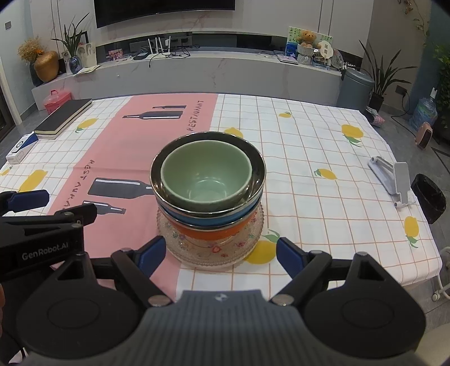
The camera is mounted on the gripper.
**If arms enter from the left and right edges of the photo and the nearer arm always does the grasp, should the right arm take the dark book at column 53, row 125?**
No

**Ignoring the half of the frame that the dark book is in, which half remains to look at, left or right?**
Right

